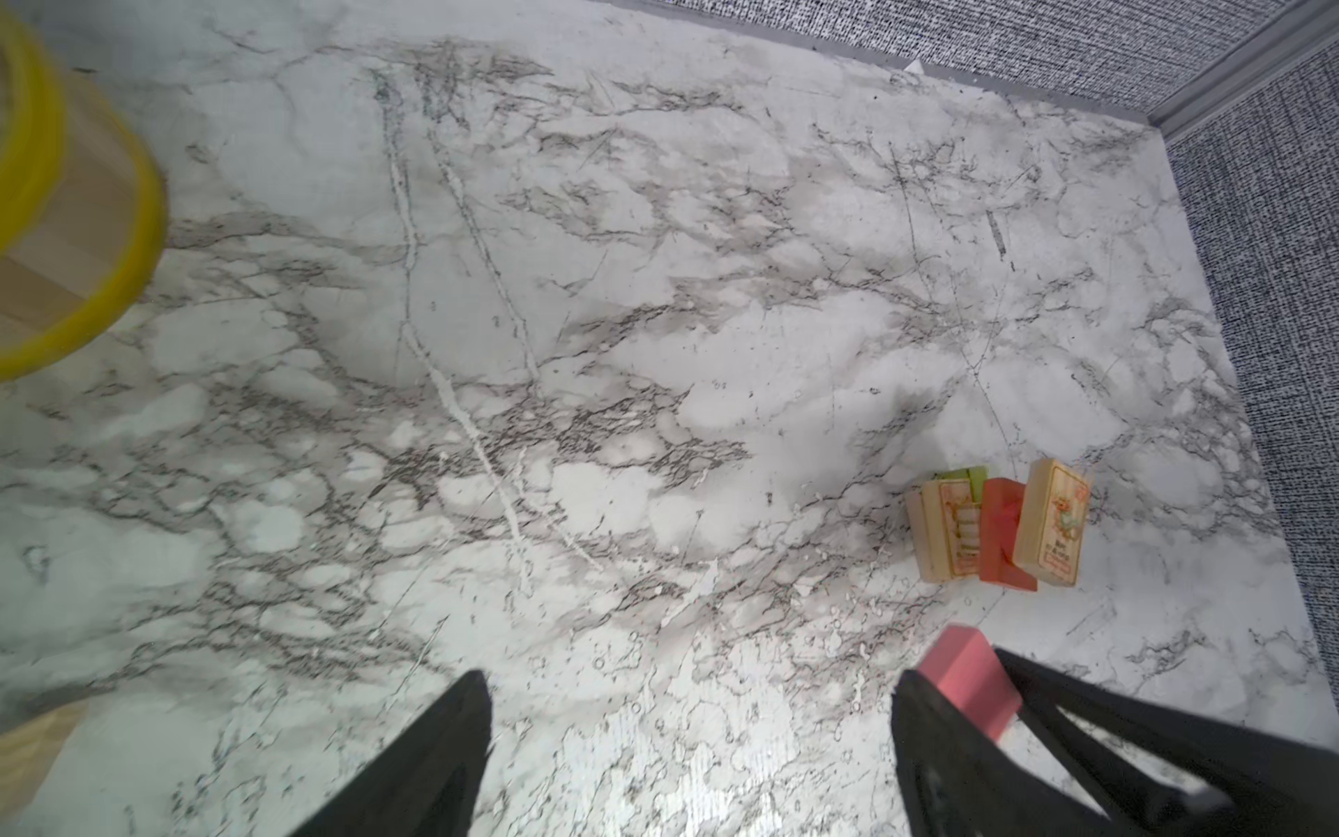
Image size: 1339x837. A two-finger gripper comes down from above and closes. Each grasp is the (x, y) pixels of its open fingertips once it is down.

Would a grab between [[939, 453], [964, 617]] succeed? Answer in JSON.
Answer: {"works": false, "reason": "misses"}

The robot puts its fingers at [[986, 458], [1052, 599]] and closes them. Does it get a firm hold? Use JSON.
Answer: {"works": true}

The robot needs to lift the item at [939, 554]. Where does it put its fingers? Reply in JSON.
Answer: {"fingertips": [[1002, 452], [1026, 609]]}

